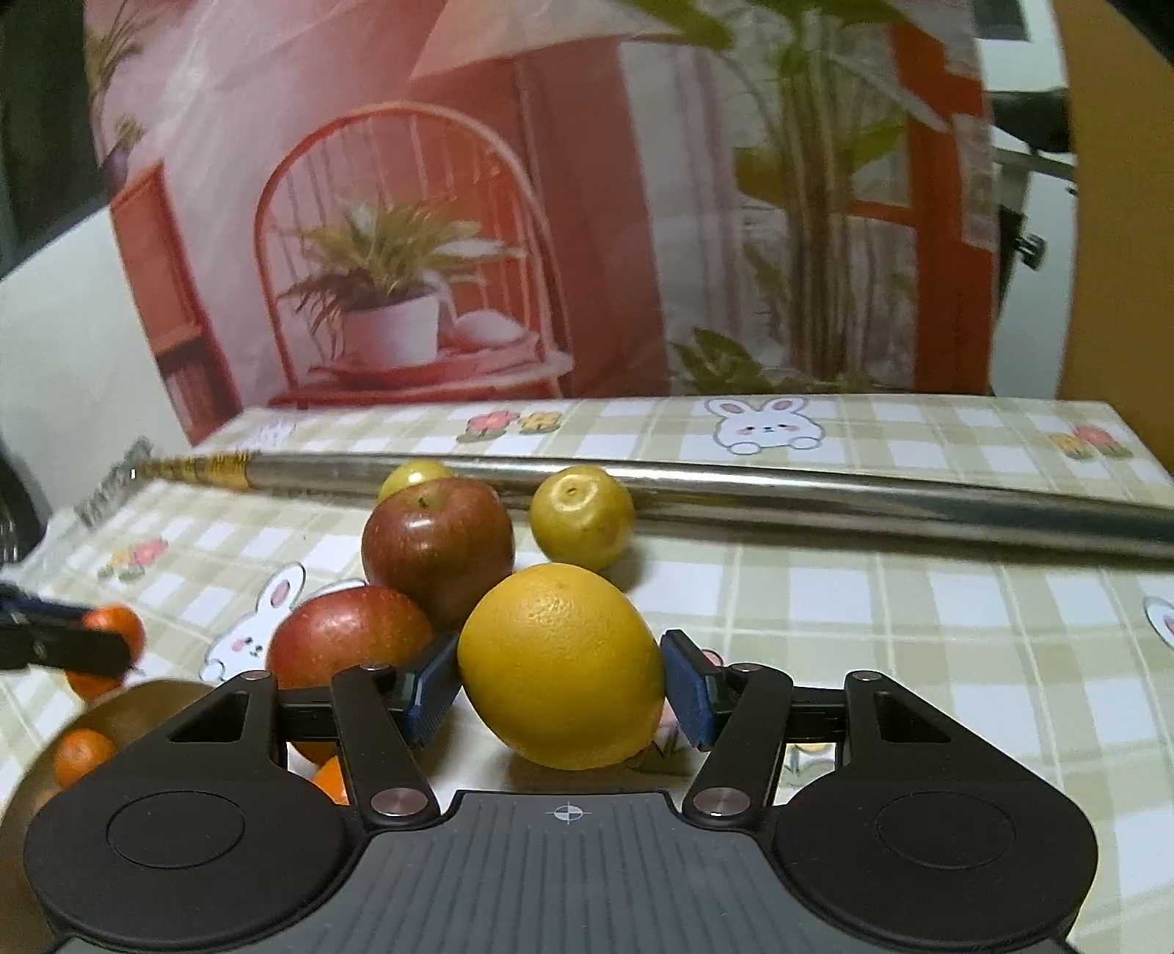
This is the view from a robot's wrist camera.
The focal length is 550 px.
estimated width of the lemon near (560,660) - 46mm.
the dark red apple near (438,541) → the lemon near (560,660) length - 106mm.
farther from lens, the lemon near (560,660) or the dark red apple near (438,541) - The dark red apple.
